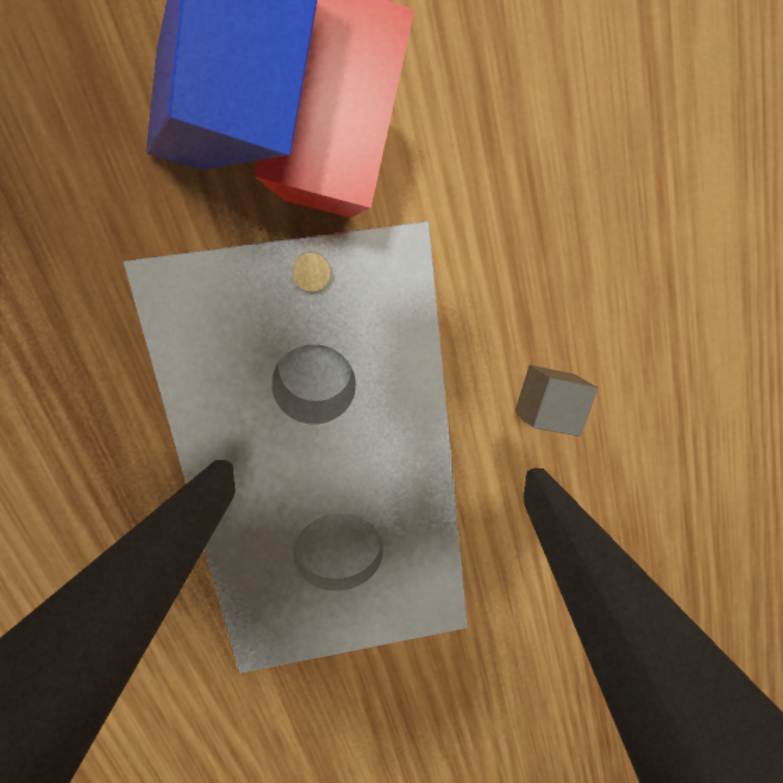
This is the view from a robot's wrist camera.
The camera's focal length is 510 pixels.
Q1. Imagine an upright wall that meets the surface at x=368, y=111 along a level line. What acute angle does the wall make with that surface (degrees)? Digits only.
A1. 90

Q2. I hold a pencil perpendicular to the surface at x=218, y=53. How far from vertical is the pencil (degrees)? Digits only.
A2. 19

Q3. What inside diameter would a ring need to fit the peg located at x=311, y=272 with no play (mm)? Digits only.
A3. 15

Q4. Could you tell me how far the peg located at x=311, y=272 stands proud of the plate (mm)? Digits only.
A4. 11

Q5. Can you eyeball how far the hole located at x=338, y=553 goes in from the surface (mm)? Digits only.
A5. 10

